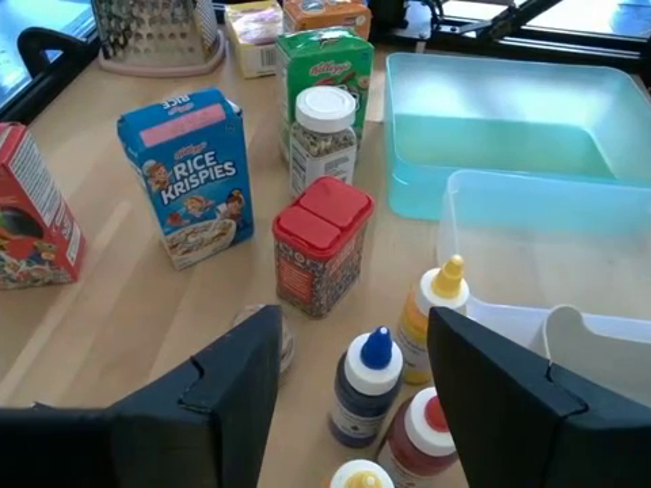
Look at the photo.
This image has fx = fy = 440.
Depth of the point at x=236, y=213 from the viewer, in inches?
It's about 13.7 inches away.
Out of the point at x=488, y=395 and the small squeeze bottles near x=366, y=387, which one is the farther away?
It would be the small squeeze bottles near x=366, y=387.
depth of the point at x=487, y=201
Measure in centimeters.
It's about 36.9 centimeters away.
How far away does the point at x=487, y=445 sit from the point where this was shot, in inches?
I'd say 3.0 inches.
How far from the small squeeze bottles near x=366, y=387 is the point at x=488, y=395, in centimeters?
About 14.1 centimeters, straight-line.
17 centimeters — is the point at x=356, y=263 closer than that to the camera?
No
